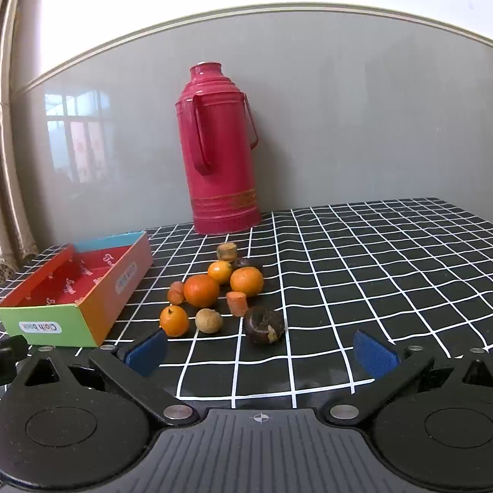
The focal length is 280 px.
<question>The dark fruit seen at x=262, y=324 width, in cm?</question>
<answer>3.9</answer>
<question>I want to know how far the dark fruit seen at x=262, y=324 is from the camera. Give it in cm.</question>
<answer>25.1</answer>
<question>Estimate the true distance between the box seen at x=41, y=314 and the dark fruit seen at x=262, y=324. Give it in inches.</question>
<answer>9.6</answer>
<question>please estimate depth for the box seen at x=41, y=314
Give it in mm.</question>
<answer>241</answer>
